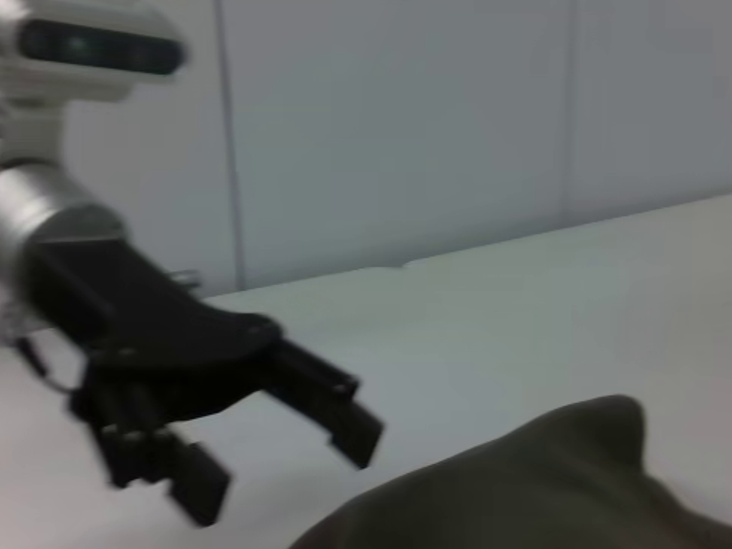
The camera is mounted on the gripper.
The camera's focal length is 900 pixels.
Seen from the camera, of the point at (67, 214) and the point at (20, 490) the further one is the point at (20, 490).
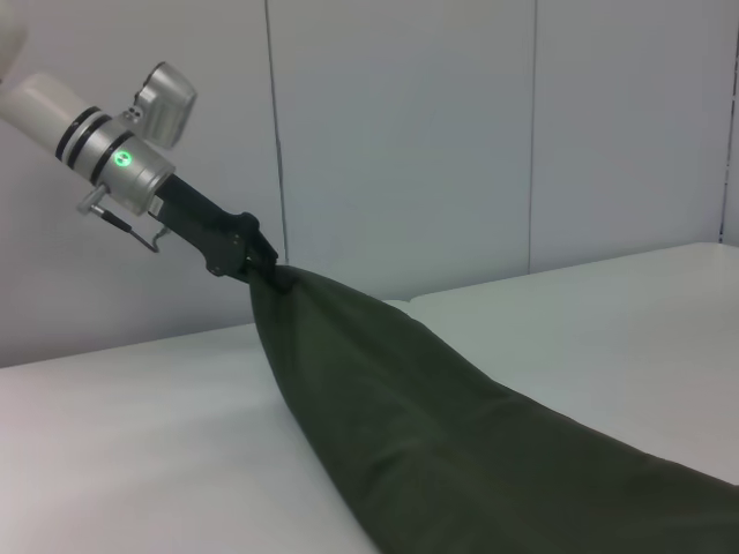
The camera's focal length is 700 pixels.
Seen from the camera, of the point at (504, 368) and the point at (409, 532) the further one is the point at (504, 368).
